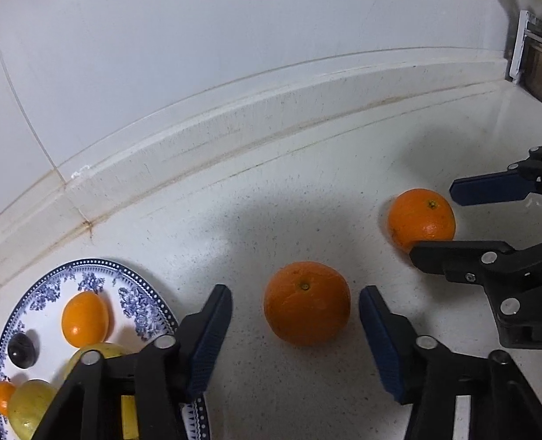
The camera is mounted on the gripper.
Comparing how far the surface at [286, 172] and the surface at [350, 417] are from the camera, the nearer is the surface at [350, 417].
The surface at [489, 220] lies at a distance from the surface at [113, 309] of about 26.6 cm.
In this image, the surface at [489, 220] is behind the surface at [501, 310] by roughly 8.8 cm.
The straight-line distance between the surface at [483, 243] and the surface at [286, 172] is 15.8 cm.
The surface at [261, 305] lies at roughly 14.4 cm from the camera.
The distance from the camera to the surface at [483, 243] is 8.5 cm.
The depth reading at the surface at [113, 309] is 14.5 cm.
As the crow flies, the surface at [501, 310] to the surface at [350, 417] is 8.1 cm.
